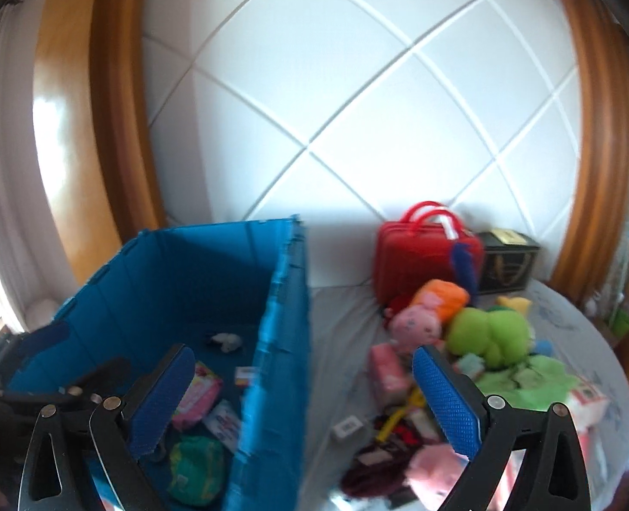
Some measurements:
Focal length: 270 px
[request] Judging by depth only, is the grey round table located at x=344, y=319 nearer to the viewer than the orange plush located at x=443, y=295?
[reply] No.
[request] Judging by depth only, is the red case located at x=428, y=254 nearer to the viewer than the pink plush located at x=417, y=323?
[reply] No.
[request] Judging by depth only, is the green plush located at x=488, y=331 nearer to the viewer than the black box located at x=510, y=254?
[reply] Yes.
[request] Judging by depth only, is the point at x=109, y=111 nearer to the viewer than the point at x=507, y=148?
[reply] Yes.
[request] Judging by depth only, is the point at x=245, y=118 nearer to the viewer than the point at x=452, y=344?
[reply] No.
[request] Next, the distance between the green plush located at x=488, y=331 and the black box located at x=510, y=254.
[reply] The distance is about 16 inches.
[request] the depth at the point at x=412, y=136?
[reply] Somewhere near 25 inches.
[request] How far into the scene is the point at x=336, y=59, counting from the camera?
[reply] It's roughly 21 inches from the lens.
